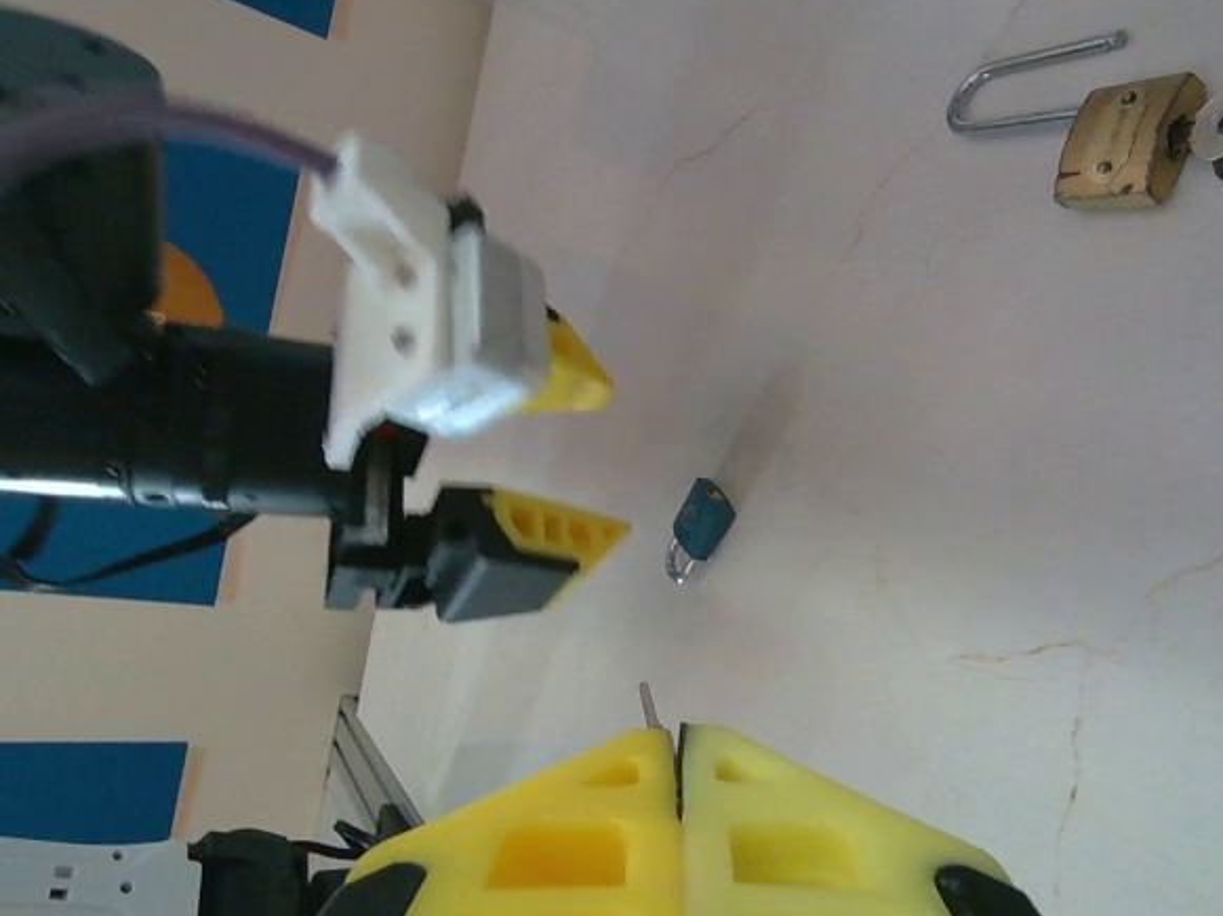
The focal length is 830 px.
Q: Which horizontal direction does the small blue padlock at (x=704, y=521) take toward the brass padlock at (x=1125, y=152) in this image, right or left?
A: right
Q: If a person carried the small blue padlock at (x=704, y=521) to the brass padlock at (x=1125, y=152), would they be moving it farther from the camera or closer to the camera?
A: closer
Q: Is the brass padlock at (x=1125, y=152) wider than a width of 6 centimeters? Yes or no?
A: No.
